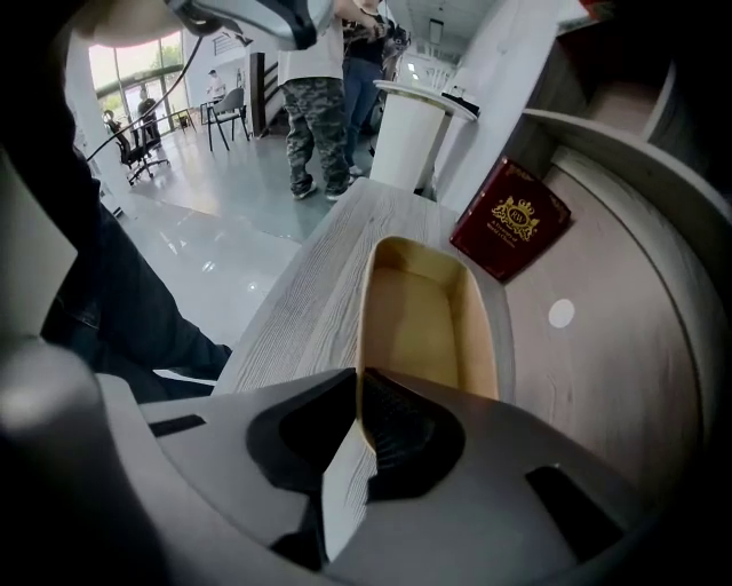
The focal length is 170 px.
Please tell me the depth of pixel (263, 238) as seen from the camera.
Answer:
about 96 cm
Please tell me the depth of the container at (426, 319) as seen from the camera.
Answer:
about 16 cm
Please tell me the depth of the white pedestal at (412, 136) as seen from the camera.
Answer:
about 65 cm
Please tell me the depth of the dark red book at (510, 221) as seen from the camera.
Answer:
about 26 cm
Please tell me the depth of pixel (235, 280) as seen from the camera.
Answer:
about 96 cm
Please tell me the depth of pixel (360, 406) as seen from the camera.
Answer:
about 10 cm
